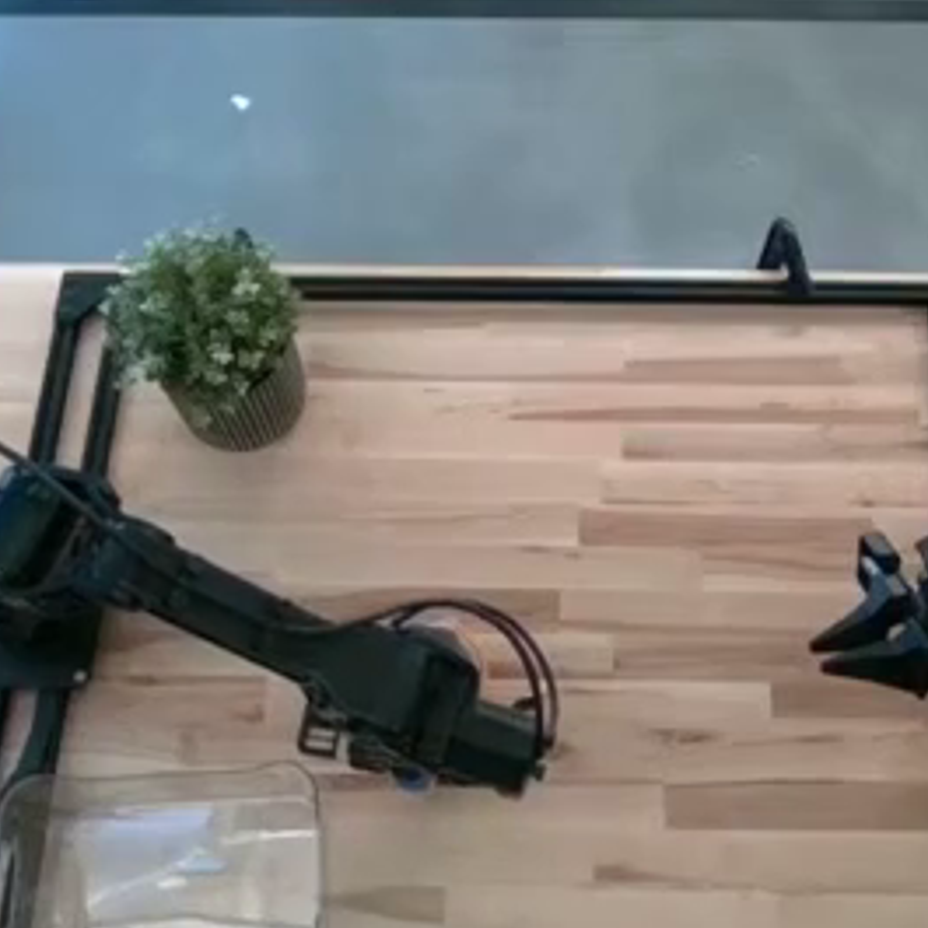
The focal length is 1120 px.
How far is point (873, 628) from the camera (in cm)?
86.9
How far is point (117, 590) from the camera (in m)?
0.653
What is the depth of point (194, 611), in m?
0.674
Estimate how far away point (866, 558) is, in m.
0.916
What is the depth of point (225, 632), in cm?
68.1
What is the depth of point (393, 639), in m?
0.727
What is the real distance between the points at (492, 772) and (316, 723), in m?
0.185
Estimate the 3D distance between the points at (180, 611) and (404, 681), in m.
0.149
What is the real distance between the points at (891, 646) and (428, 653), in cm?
35.1
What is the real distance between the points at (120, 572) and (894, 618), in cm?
57.8
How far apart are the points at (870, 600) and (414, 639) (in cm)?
36.3
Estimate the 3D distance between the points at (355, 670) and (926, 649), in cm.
41.2
